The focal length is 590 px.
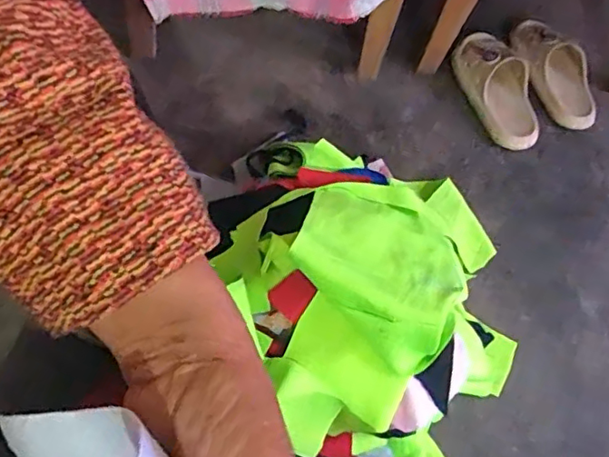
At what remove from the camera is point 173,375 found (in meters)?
0.22

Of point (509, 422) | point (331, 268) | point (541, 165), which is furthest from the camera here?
point (541, 165)

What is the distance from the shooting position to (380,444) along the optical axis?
60.4cm

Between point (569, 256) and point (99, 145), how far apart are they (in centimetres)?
74.2

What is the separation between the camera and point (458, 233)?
80.3 centimetres

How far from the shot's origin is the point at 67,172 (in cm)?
22.5

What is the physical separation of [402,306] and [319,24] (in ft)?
1.93

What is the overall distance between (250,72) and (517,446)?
640 mm

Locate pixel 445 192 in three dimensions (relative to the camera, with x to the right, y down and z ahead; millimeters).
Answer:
(201, -52, 841)

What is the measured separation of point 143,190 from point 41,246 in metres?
0.04

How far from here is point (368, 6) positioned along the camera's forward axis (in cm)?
69.7

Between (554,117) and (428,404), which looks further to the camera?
(554,117)

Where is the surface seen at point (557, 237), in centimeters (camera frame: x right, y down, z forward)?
(36.0, 1.3, 83.6)

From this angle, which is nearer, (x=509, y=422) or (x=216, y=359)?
(x=216, y=359)

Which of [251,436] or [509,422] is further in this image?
[509,422]

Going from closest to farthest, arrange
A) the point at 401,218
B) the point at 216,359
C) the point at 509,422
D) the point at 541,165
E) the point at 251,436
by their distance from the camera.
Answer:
the point at 251,436
the point at 216,359
the point at 401,218
the point at 509,422
the point at 541,165

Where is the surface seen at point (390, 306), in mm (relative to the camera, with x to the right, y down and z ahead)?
(78, 70, 532)

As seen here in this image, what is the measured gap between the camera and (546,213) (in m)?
0.85

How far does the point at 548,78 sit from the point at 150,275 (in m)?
0.89

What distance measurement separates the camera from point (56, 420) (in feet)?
0.78

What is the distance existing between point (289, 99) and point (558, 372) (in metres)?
0.53

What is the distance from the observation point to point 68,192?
0.22 m

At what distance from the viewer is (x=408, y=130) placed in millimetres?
904
